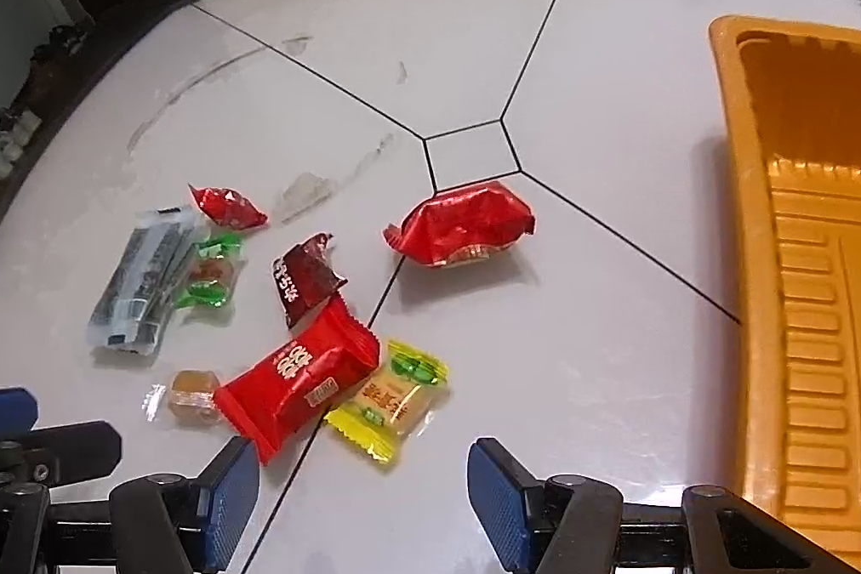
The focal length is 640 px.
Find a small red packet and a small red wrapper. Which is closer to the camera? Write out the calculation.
Small red packet: at (228, 207), depth ≈ 33.0 cm
Small red wrapper: at (337, 354), depth ≈ 24.7 cm
Compare the depths: 24.7 < 33.0
Closer: small red wrapper
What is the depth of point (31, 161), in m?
0.50
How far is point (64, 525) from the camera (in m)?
0.08
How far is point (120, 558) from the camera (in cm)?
7.1
